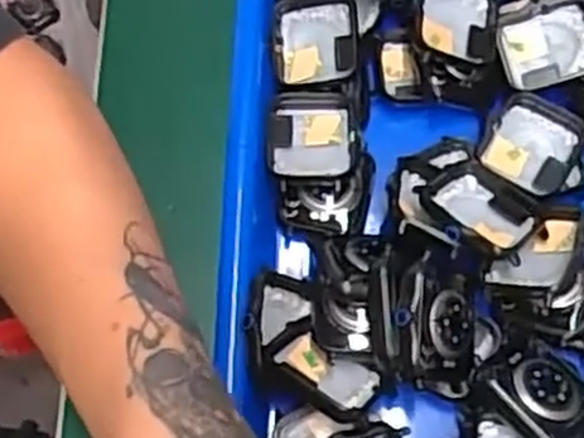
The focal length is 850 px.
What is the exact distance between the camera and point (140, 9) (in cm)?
49.1

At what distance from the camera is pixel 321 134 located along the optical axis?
1.178ft

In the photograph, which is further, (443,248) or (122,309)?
(443,248)

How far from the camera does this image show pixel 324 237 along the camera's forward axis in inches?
13.48

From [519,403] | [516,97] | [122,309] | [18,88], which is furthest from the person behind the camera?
[516,97]

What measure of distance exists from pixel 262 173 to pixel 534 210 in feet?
0.36

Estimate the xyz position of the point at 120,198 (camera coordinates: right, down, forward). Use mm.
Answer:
(-59, -7, 295)

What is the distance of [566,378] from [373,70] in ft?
0.53

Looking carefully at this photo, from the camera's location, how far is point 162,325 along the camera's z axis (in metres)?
0.26

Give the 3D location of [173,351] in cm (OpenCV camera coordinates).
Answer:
(-3.5, 3.9, 25.2)

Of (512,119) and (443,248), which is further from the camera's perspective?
(512,119)

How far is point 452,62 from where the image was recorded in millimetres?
356

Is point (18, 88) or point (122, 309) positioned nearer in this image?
point (122, 309)

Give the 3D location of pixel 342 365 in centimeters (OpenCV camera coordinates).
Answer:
(1.9, 5.5, 31.9)

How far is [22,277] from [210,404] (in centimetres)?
9.4

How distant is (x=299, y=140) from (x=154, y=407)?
154mm

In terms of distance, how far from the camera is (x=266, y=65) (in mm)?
368

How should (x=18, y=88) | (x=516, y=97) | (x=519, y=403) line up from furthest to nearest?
(x=516, y=97), (x=18, y=88), (x=519, y=403)

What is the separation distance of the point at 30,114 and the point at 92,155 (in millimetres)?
31

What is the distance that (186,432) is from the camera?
0.766 feet

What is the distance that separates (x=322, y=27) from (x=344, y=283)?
4.93 inches

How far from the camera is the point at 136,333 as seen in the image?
25.4cm

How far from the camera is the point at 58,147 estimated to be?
310 millimetres
